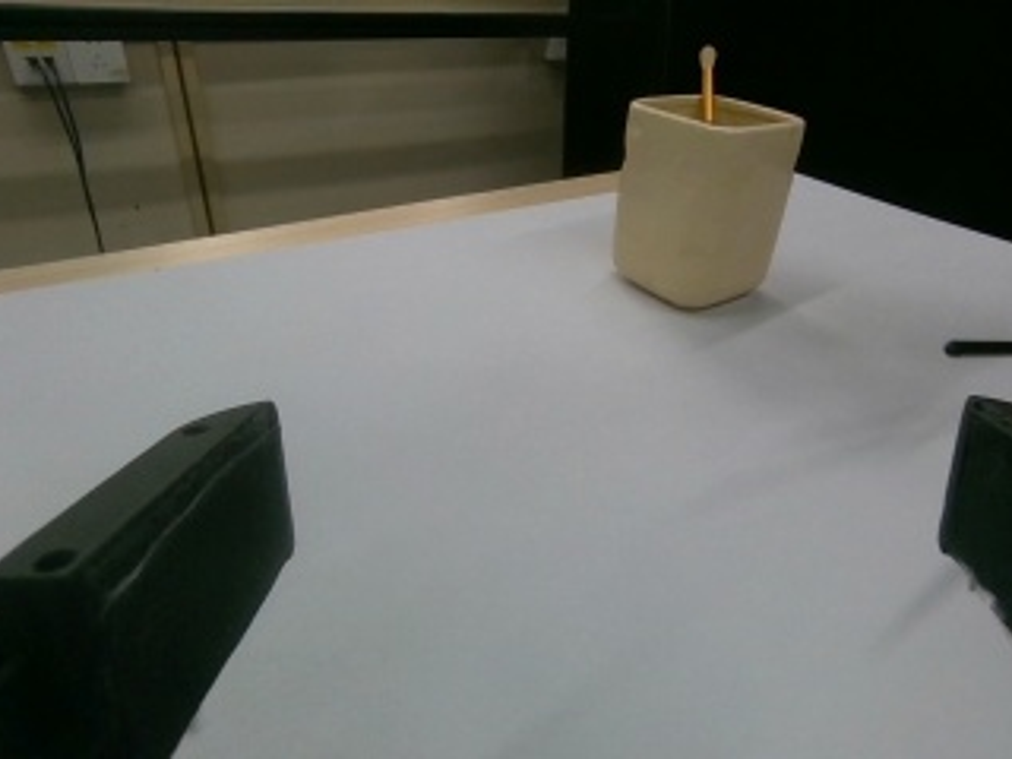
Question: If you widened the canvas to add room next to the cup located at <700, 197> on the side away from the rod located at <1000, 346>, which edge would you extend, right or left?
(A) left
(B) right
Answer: (A)

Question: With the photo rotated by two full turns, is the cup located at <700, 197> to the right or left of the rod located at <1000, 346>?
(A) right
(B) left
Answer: (B)

